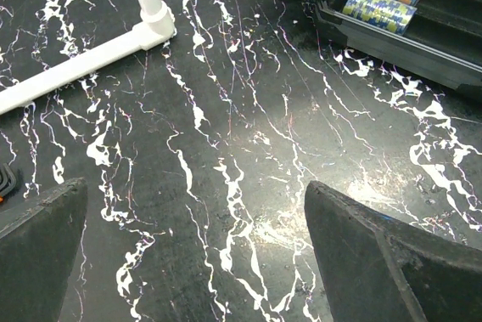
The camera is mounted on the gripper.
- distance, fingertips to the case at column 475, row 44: 38.6 cm.
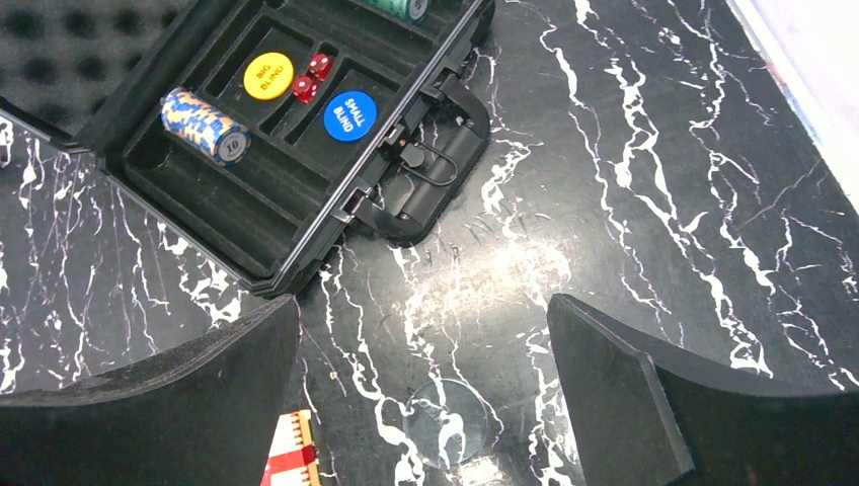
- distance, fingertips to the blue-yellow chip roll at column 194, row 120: 32.2 cm.
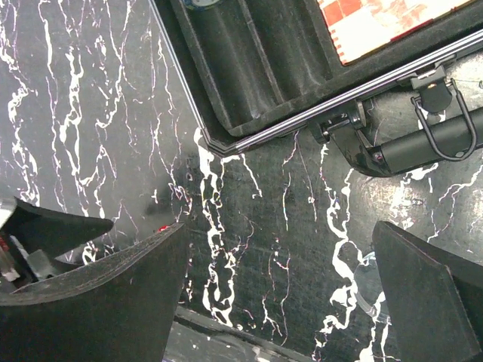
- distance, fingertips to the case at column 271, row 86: 14.2 cm.
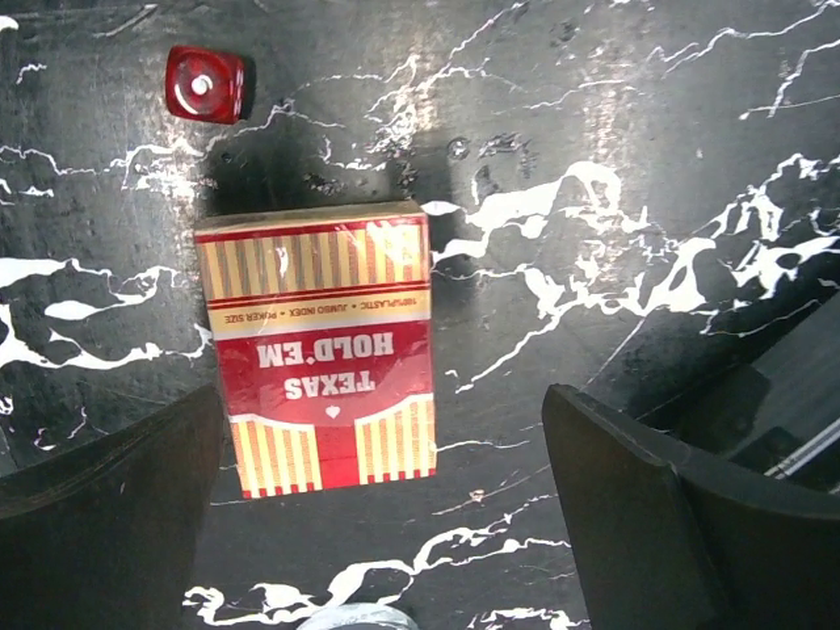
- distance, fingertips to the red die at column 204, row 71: 9.4 cm.
